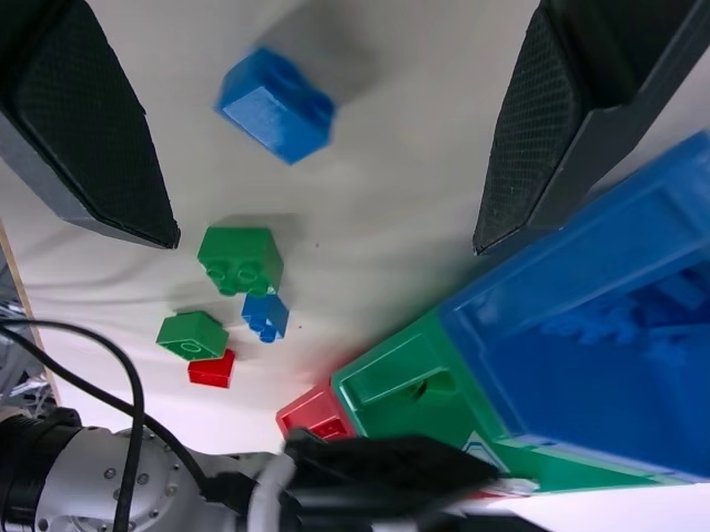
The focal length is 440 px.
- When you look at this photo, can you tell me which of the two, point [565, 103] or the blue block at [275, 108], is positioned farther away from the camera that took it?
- the blue block at [275, 108]
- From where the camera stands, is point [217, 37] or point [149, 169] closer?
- point [149, 169]
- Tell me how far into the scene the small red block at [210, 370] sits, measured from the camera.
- 13.1 inches
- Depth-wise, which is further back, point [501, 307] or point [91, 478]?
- point [91, 478]
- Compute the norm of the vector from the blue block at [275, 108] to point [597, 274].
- 4.7 inches
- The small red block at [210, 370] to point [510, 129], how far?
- 12.2 inches
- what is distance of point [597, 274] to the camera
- 5.8 inches
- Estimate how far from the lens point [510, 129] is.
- 3.1 inches
